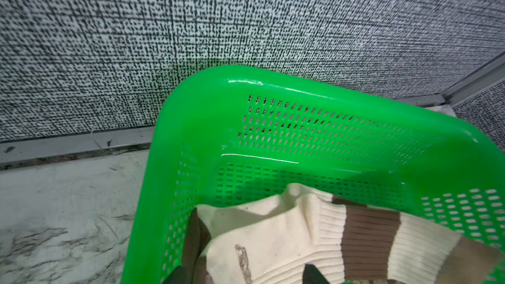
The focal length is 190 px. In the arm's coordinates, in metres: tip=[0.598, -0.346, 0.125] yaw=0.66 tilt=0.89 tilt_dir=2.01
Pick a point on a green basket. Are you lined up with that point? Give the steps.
Green basket: at (200, 112)
Where the gripper would land if lowered straight down: (224, 265)
Gap right in the image ~ -0.027 m
Gap up in the image ~ 0.107 m
Image right, in the arm's axes = (cos(yaw), sin(yaw)) = (cos(0.66), sin(0.66)) = (0.790, 0.613)
Image up, in the arm's axes = (-sin(yaw), cos(yaw)) = (-0.613, 0.790)
Move = gap right * image right + gap up * image up = -0.027 * (0.790, 0.613) + 0.107 * (-0.613, 0.790) = (-0.087, 0.068) m
Target = tip + move = (0.598, -0.346) + (-0.087, 0.068) = (0.511, -0.278) m
Distance to move = sqrt((-0.087)**2 + 0.068**2) = 0.110 m
Lined up (within 0.02 m)? 0.110 >= 0.02, so no
